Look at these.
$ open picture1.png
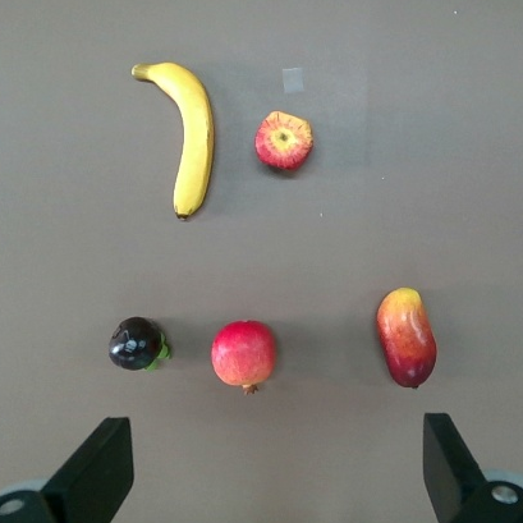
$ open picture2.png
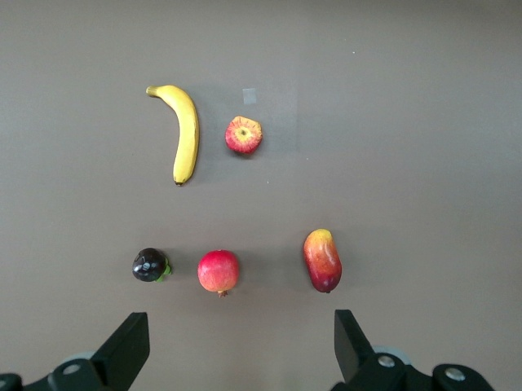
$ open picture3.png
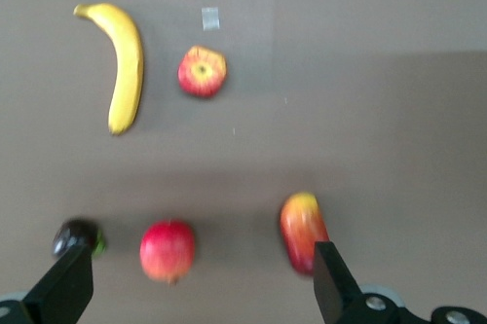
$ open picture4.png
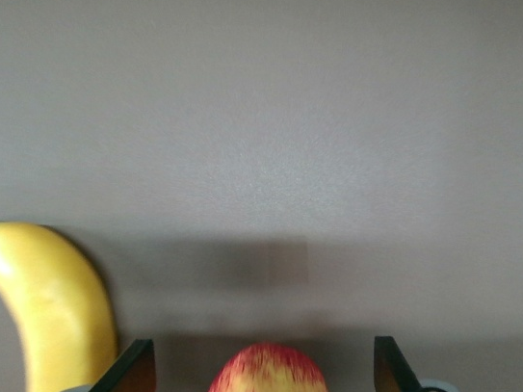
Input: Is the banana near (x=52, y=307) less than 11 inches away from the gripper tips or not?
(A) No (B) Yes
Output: B
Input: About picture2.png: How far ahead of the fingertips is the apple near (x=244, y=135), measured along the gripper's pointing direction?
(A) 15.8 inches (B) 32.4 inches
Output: A
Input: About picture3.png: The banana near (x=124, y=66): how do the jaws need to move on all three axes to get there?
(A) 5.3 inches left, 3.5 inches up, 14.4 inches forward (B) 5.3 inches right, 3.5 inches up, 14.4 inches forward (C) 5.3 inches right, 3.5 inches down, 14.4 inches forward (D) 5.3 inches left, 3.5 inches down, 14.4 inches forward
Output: A
